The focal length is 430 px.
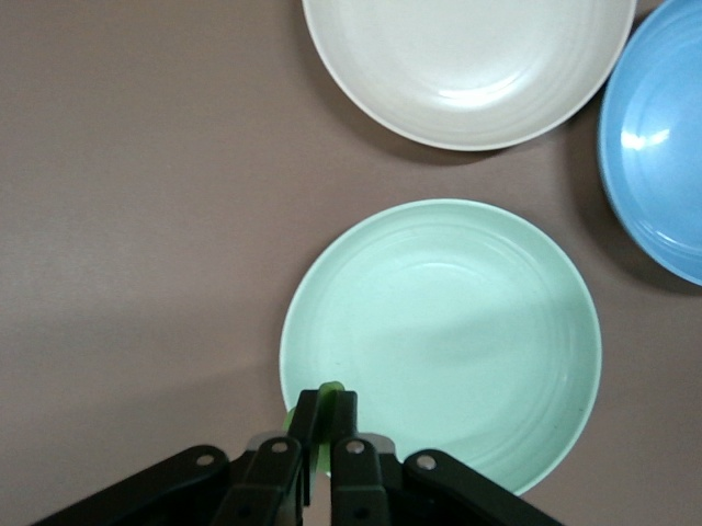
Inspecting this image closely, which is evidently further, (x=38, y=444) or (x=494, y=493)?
(x=38, y=444)

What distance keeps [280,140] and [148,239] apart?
0.346 feet

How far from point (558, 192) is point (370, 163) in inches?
5.01

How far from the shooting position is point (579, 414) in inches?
10.46

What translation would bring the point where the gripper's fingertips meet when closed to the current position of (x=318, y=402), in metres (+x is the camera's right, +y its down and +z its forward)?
(-0.003, -0.013, -0.011)

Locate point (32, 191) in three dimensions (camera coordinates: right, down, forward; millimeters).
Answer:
(-204, -48, 266)

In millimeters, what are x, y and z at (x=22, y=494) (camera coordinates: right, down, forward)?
(-218, 150, 279)

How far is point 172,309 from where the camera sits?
275 mm

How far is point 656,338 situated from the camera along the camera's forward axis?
0.290m

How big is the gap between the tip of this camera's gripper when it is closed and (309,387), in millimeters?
105

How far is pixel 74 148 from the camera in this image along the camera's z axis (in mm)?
266

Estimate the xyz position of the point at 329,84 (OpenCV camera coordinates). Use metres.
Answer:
(-0.016, -0.117, 0.270)

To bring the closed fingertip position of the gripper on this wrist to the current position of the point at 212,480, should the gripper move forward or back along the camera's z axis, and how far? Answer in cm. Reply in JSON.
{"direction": "back", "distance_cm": 5.7}

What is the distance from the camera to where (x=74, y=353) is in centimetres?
27.4

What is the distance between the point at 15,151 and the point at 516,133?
312 mm

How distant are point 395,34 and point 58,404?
32.3cm

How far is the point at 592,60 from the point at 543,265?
131 millimetres

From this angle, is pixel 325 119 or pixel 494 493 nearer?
pixel 494 493

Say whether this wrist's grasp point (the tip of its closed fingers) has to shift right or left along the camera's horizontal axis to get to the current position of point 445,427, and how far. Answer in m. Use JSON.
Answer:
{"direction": "right", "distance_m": 0.071}

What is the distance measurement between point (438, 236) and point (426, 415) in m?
0.119

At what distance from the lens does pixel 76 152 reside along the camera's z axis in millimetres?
266

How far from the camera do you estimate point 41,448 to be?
0.277 m

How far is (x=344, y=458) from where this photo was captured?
0.376 ft

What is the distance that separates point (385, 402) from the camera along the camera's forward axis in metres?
0.280

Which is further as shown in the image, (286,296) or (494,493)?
(286,296)
